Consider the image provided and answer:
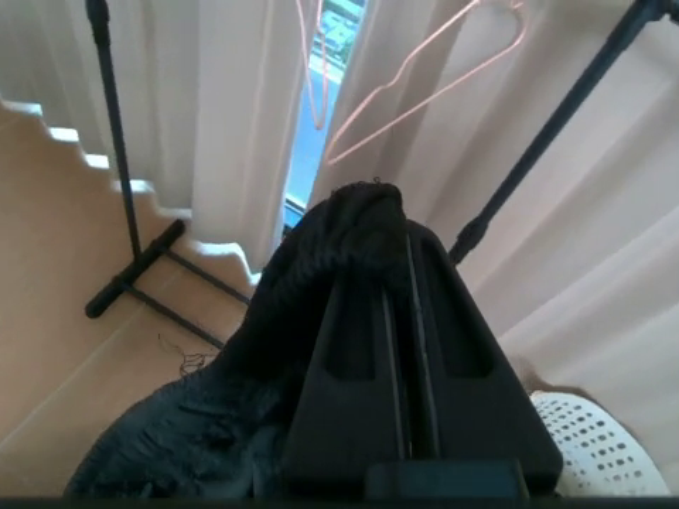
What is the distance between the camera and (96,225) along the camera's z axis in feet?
4.877

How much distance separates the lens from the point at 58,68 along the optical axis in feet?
4.339

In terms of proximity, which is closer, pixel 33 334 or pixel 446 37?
pixel 446 37

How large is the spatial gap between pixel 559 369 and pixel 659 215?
531 mm

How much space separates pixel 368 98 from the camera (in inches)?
33.15

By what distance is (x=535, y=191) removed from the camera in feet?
2.722

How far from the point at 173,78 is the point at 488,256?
85.3cm

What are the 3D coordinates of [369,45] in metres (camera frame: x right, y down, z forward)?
(0.051, -0.348, 0.765)

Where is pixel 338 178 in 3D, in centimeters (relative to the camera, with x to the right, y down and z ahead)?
(0.0, -16.9, 103.2)

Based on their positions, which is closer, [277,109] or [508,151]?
[508,151]

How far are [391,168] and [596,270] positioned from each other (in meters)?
0.440

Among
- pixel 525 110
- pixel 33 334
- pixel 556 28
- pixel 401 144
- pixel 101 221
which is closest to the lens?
pixel 556 28

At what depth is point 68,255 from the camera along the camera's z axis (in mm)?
1409

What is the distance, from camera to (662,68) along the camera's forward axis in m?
0.621

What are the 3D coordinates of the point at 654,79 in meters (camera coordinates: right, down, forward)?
(0.450, -0.250, 0.637)

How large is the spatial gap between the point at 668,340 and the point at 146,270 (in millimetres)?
1367

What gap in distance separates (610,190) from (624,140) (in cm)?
8.8

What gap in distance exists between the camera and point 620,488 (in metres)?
1.148

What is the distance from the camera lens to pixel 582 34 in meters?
0.617

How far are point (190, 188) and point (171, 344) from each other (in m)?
0.468

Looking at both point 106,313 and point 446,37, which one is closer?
point 446,37

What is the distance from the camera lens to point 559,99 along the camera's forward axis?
0.677 meters

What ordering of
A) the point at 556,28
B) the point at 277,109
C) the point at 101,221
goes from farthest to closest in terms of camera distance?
the point at 101,221 → the point at 277,109 → the point at 556,28
